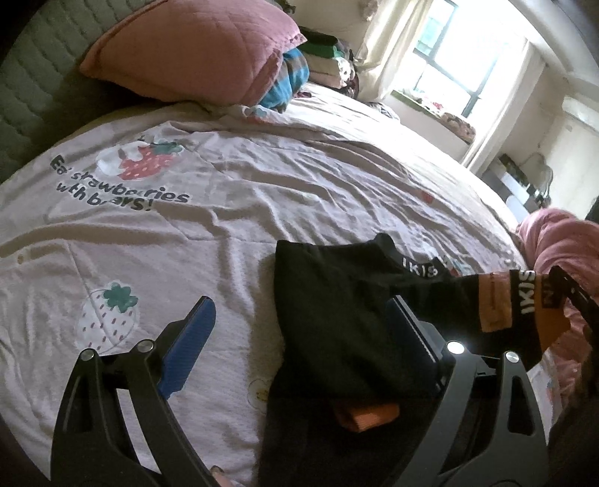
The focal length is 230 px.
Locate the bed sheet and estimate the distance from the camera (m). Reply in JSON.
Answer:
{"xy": [224, 210], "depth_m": 0.259}

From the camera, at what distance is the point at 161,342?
7.1 cm

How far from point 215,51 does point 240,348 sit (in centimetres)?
50.7

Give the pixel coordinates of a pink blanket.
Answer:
(561,240)

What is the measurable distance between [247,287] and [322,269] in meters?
0.083

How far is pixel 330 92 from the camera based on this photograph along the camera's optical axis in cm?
122.0

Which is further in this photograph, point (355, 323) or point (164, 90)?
point (164, 90)

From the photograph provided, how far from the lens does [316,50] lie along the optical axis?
1182 mm

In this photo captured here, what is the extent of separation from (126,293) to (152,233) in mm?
71

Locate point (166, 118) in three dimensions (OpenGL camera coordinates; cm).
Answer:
(-25.3, 22.9, -34.2)

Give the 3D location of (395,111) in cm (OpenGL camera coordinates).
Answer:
(109.8, 145.3, -217.8)

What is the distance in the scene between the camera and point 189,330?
0.276 feet

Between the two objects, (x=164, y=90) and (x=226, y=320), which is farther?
(x=164, y=90)

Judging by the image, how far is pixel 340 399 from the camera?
0.481 feet

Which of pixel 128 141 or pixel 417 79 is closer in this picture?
pixel 128 141

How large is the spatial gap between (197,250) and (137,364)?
0.553ft

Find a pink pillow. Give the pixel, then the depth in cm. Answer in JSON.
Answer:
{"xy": [194, 53], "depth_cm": 31.4}

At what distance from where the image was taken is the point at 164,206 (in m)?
0.232

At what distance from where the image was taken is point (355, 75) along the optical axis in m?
1.633

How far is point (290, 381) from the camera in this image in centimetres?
15.6
